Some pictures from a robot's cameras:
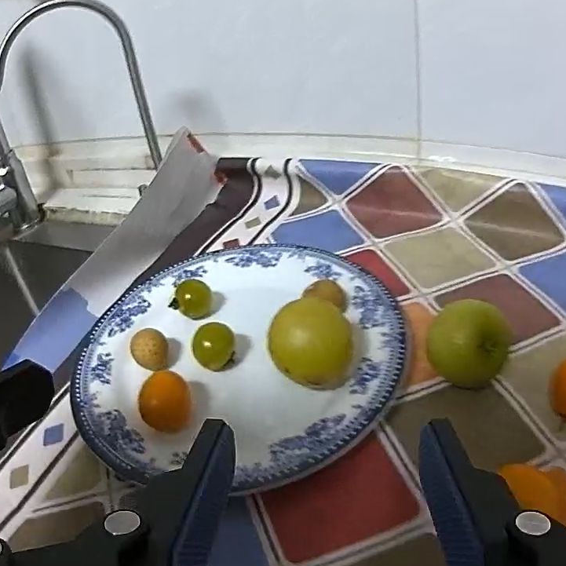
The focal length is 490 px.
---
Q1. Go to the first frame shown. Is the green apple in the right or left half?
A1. right

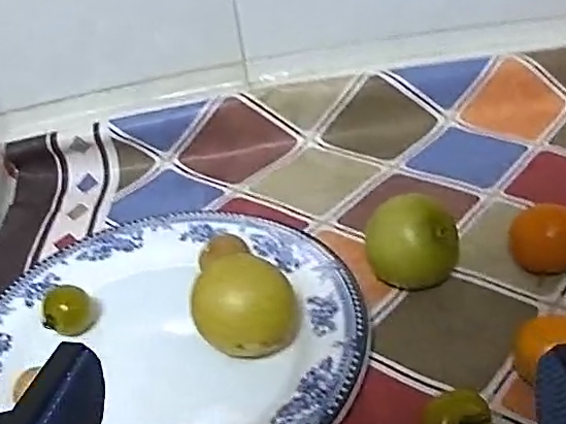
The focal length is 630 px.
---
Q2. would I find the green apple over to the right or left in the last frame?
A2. right

